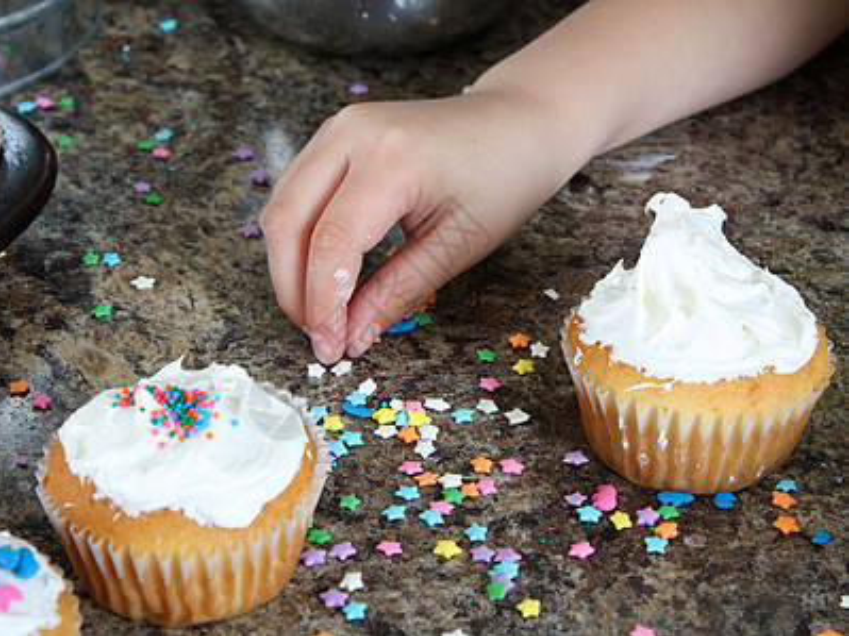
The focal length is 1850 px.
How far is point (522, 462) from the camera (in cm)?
49.6
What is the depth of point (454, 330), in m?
0.547
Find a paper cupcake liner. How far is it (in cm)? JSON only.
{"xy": [194, 571], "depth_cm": 43.8}
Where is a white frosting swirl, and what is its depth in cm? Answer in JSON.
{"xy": [194, 460], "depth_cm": 44.1}
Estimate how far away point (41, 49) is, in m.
0.683
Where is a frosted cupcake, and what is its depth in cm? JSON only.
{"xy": [694, 360], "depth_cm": 47.2}
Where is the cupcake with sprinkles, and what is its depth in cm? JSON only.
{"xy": [186, 494], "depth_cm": 43.8}
